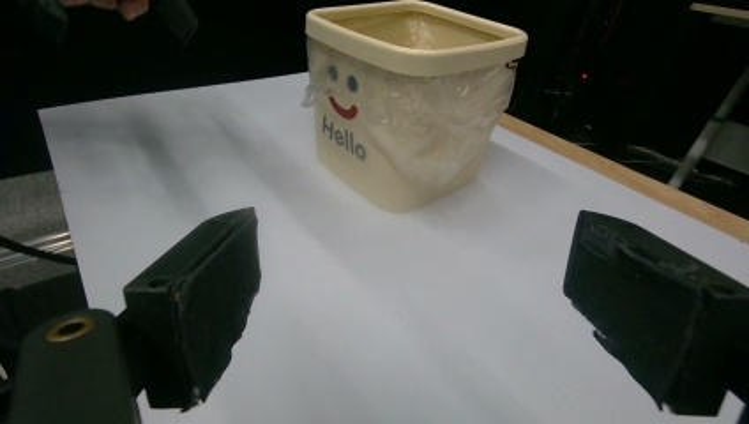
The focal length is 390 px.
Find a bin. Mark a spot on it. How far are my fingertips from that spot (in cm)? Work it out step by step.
Where the fingertips would meet: pixel (404, 234), depth ≈ 11.2 cm
Bin: pixel (414, 60), depth ≈ 27.0 cm
Forward = object depth - fingertip depth = 27.0 - 11.2 = 15.8 cm
Right of the fingertips ≈ 2.0 cm
Down from the fingertips ≈ -11.3 cm
Straight-line distance = √(forward² + right² + down²) = √(15.8² + 2.0² + (-11.3)²) = 19.5 cm
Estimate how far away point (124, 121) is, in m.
0.464
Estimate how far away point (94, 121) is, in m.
0.461
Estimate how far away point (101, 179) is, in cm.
36.8
